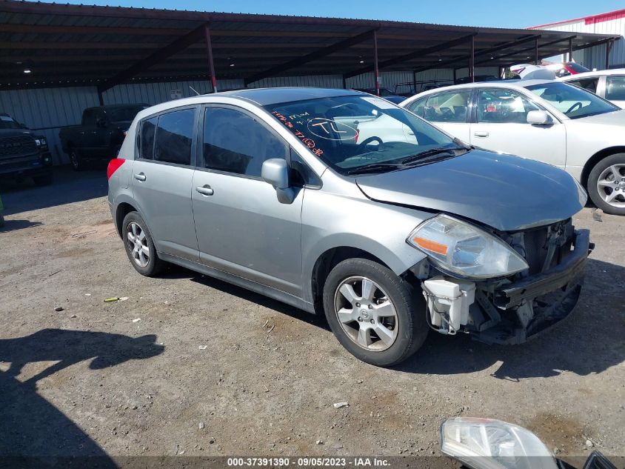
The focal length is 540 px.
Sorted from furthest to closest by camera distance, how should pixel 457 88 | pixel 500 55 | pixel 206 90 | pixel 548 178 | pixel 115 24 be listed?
pixel 500 55
pixel 206 90
pixel 115 24
pixel 457 88
pixel 548 178

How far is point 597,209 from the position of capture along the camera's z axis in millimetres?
6862

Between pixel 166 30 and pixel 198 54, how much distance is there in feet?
12.6

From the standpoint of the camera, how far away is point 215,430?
3.07m

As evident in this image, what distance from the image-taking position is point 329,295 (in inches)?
143

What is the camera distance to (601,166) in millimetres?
6459

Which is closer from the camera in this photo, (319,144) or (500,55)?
(319,144)

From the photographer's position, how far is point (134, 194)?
17.6 ft

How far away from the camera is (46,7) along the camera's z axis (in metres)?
11.7

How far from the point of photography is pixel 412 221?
3.19 m

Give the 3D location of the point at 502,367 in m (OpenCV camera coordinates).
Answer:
(1.22, 0.85, 3.45)

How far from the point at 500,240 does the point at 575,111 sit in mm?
4854

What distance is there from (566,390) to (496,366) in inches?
17.3

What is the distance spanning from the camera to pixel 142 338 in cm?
430

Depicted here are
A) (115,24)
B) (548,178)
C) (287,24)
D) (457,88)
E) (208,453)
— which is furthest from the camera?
(287,24)

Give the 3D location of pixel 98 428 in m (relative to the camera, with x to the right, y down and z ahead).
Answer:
(-1.26, 1.14, 3.16)

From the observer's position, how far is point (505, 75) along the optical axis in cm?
3720

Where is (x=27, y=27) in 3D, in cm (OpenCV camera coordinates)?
(-682, -495, 1285)

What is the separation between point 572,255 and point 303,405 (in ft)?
6.63

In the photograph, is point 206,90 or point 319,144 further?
point 206,90

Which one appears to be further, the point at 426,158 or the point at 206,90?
the point at 206,90

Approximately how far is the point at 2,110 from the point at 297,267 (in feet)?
65.5

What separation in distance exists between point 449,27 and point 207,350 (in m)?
20.9
